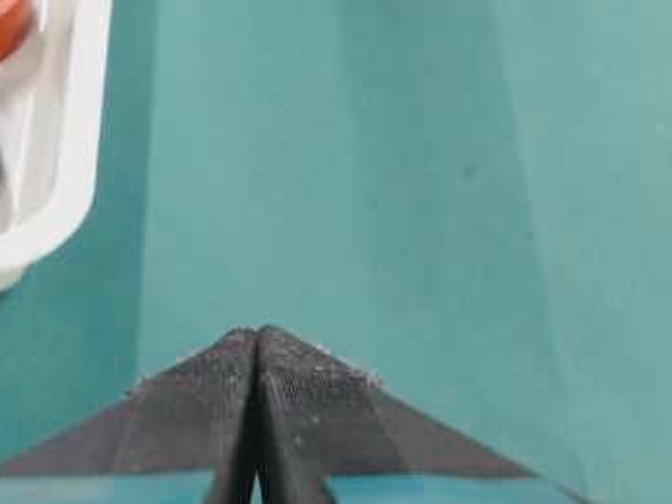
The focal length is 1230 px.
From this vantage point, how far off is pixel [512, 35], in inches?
17.5
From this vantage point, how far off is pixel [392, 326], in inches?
13.8
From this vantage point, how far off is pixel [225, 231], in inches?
14.4
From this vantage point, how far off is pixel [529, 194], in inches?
15.5
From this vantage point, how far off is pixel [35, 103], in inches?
15.6
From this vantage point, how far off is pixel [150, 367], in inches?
12.8
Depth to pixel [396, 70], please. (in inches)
16.9
